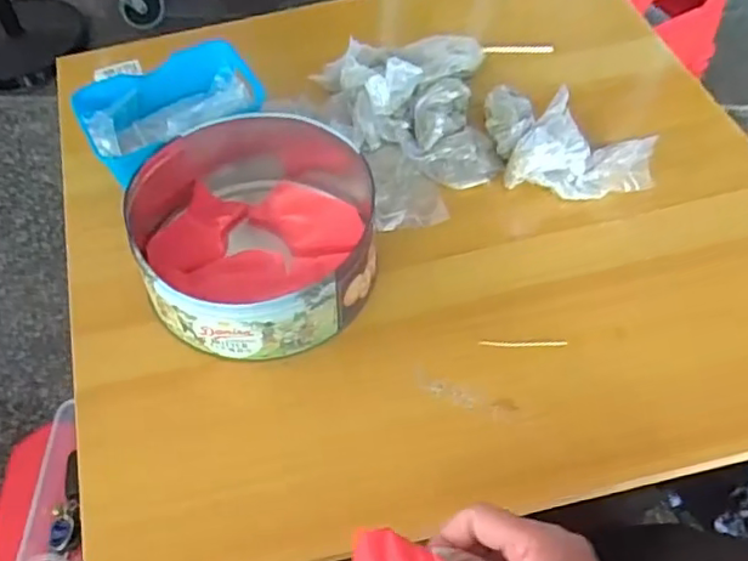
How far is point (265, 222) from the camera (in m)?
0.501
